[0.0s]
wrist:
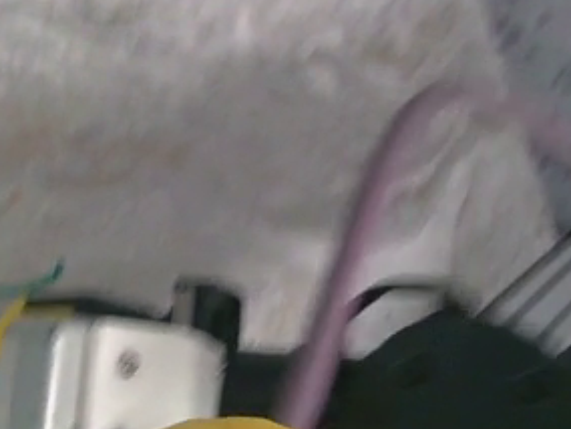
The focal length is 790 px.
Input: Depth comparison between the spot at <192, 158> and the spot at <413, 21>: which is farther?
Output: The spot at <413, 21> is the farther one.
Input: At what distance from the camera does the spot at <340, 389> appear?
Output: Its depth is about 19.1 cm.
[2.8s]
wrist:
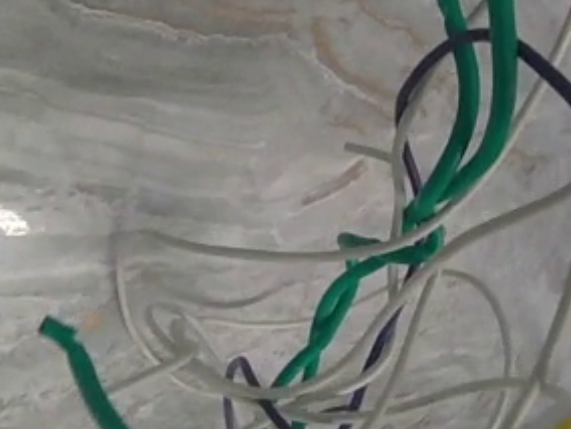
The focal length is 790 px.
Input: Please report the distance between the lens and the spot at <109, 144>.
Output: That's 16.1 cm.
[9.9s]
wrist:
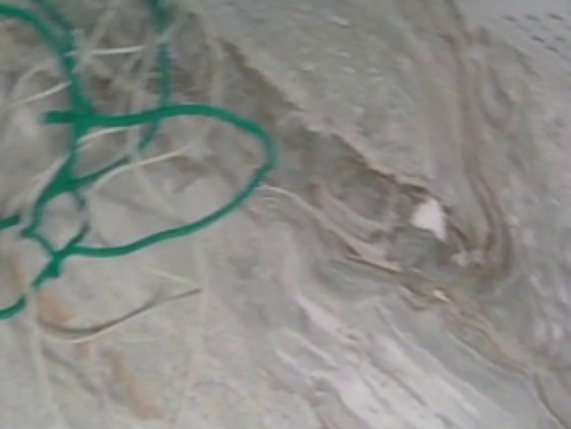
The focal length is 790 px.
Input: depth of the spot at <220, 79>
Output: Roughly 33.0 cm.
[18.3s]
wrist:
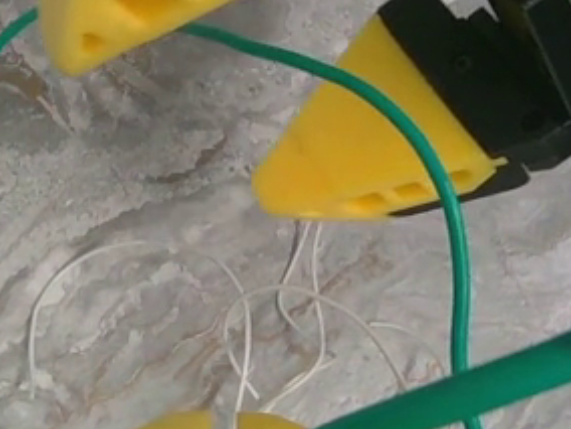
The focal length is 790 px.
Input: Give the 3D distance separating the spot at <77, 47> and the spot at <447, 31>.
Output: I'd say 11.1 cm.
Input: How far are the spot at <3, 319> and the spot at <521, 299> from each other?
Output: roughly 21.1 cm
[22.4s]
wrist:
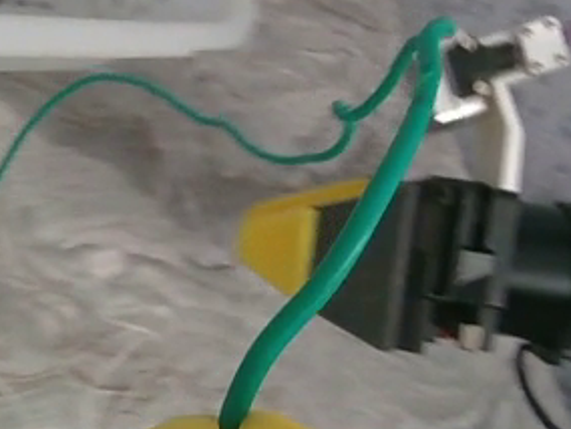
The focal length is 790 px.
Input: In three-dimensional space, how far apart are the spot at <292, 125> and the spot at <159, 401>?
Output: Roughly 24.6 cm in a straight line.
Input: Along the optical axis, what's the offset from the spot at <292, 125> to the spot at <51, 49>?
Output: That's about -28.6 cm.
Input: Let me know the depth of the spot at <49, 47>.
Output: Roughly 29.1 cm.
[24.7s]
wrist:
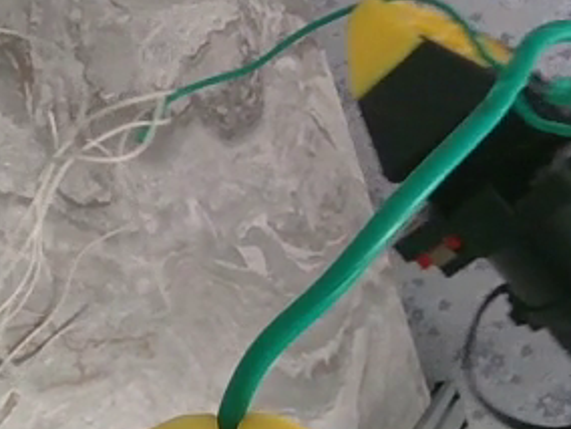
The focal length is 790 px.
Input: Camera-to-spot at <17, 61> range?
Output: Estimated at 38.5 cm.
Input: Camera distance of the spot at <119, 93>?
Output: 45.2 cm or so.
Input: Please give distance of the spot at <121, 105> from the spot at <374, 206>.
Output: Best guess: 41.0 cm.
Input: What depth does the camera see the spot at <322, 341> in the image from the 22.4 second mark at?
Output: Around 51.6 cm.
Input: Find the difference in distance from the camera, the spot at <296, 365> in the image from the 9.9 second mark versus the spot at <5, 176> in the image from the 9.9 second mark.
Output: It's 6.5 cm deeper.
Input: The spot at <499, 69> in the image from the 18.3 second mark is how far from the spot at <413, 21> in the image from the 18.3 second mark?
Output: Approximately 2.9 cm.
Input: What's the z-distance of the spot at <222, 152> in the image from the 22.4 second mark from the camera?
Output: It's roughly 50.8 cm from the lens.
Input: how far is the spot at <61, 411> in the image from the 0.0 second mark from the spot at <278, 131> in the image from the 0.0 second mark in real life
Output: Approximately 30.5 cm.
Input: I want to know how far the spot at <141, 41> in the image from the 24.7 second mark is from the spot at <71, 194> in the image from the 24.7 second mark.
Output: Looks like 12.9 cm.
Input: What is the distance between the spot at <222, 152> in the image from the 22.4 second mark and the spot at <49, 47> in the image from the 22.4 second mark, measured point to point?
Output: Best guess: 22.4 cm.
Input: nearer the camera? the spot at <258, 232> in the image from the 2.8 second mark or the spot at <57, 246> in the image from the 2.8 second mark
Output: That's the spot at <57, 246> in the image from the 2.8 second mark.
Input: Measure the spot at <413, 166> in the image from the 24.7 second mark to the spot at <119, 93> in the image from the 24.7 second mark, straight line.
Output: Straight line: 21.6 cm.
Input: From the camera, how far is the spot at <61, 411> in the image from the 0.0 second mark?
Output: The camera is 19.4 cm from the spot at <61, 411> in the image from the 0.0 second mark.
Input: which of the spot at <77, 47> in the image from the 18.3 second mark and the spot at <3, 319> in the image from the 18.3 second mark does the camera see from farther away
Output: Looks like the spot at <3, 319> in the image from the 18.3 second mark.
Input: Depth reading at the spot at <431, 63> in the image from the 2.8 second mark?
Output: 21.1 cm, roughly.
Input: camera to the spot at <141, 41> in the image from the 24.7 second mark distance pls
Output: It's roughly 48.2 cm from the lens.
